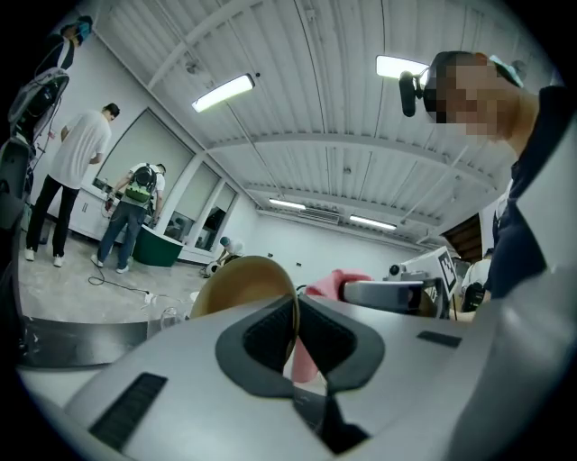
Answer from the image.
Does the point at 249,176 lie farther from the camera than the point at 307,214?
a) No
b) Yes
a
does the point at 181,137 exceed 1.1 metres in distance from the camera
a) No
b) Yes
b
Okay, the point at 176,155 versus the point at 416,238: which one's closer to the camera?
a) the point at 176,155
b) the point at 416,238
a
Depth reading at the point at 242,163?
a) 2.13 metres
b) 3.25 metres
b
